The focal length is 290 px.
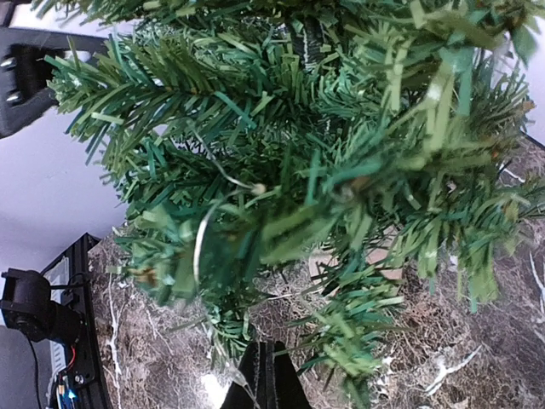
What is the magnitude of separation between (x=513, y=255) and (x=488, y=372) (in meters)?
0.132

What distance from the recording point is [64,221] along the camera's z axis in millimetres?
487

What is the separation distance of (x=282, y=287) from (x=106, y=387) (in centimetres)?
29.0

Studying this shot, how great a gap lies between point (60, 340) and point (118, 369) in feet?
0.362

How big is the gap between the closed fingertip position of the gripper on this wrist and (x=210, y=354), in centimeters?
25.1

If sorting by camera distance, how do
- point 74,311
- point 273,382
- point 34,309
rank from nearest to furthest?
point 273,382 < point 34,309 < point 74,311

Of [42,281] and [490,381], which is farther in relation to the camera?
[42,281]

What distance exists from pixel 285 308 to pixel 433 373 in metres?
0.172

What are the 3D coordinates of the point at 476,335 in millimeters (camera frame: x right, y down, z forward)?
(208, 128, 215)

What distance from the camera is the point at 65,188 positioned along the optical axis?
451 mm

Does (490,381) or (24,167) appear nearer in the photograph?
(490,381)

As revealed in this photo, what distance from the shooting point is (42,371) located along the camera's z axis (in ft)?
1.169

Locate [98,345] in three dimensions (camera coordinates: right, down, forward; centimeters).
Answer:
(-25.3, 21.3, 36.0)

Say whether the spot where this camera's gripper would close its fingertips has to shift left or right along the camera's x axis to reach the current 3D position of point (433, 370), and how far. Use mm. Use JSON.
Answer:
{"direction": "right", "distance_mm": 159}

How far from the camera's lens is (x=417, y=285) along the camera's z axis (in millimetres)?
271

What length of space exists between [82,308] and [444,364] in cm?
51.5

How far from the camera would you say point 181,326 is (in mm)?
326

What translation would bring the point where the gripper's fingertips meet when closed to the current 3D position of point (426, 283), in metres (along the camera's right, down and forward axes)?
(0.169, 0.030, 0.174)

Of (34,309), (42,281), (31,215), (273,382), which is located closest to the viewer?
(273,382)

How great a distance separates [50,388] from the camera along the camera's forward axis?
1.078 ft

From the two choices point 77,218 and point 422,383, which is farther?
point 77,218

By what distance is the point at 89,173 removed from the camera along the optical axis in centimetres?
45.9

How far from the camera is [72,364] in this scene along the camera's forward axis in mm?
340

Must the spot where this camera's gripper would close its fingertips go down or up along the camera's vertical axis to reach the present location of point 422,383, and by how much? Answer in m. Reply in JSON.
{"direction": "down", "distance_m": 0.116}

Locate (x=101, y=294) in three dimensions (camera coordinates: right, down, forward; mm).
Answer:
(-270, 148, 417)

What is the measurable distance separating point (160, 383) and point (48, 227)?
396 millimetres

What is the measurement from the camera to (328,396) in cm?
23.7
